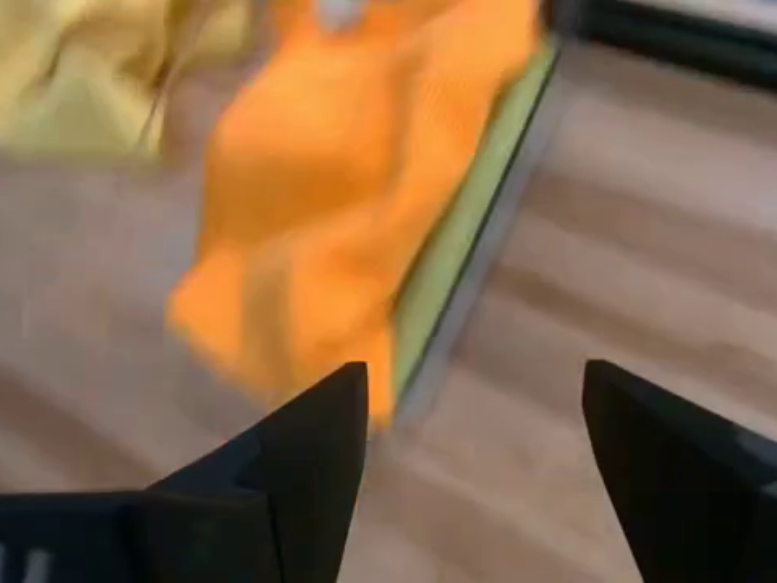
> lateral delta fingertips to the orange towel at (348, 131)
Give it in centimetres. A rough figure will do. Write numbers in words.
Left five centimetres
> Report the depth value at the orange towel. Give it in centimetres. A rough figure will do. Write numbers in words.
Twenty-two centimetres
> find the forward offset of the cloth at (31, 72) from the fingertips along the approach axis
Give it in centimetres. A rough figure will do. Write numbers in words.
Twenty-nine centimetres
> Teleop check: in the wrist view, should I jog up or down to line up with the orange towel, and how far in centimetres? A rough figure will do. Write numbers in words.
Up four centimetres
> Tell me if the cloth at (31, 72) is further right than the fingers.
No
